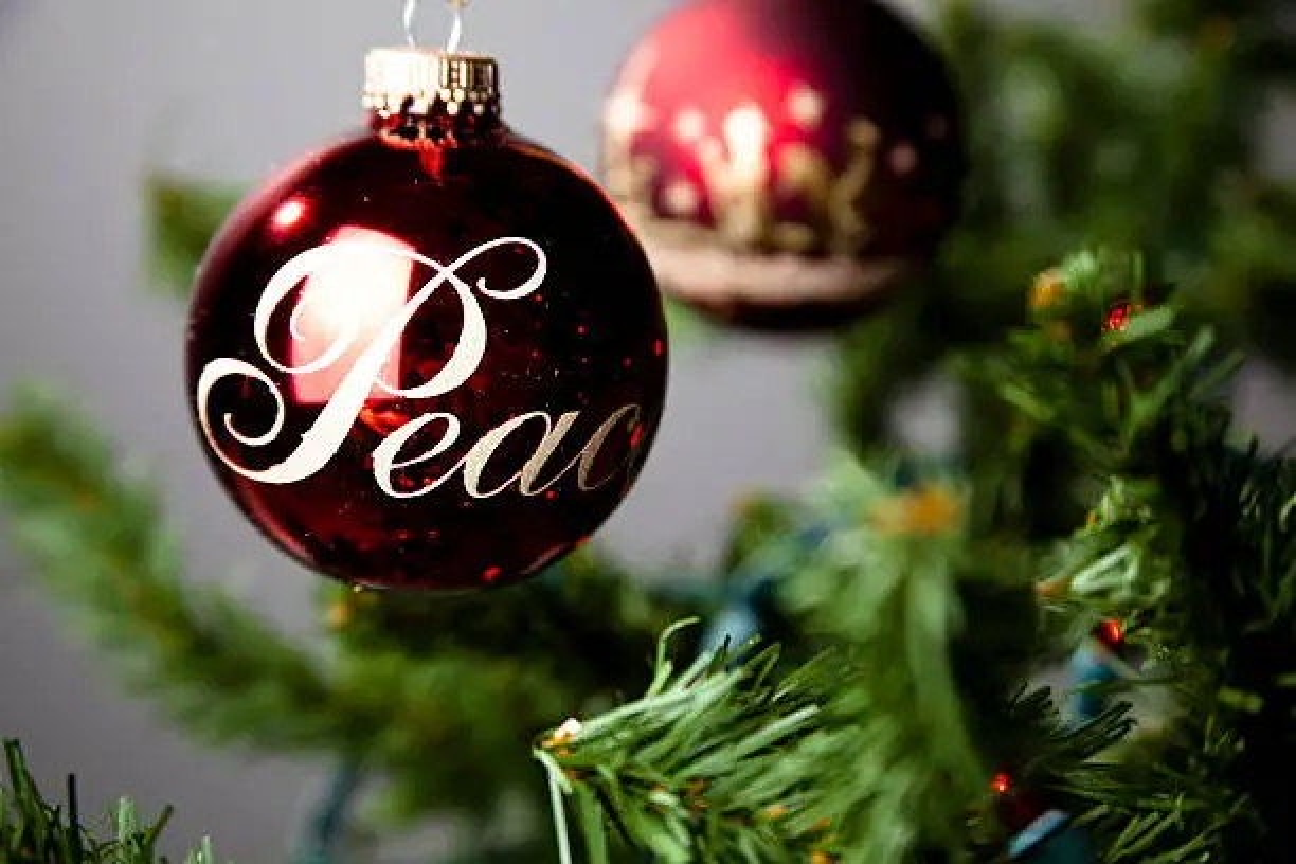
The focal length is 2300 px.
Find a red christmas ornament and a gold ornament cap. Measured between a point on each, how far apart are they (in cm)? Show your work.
Red christmas ornament: at (426, 346), depth ≈ 31.3 cm
Gold ornament cap: at (430, 83), depth ≈ 32.9 cm
Gap in the image plane ≈ 3.8 cm
Depth gap = 32.9 - 31.3 = 1.6 cm
Distance = sqrt(gap in the image plane^2 + depth gap^2) = sqrt(3.8^2 + 1.6^2) = 4.1 cm
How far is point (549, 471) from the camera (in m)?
0.32
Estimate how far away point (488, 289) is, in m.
0.31
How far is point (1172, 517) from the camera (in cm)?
30.6
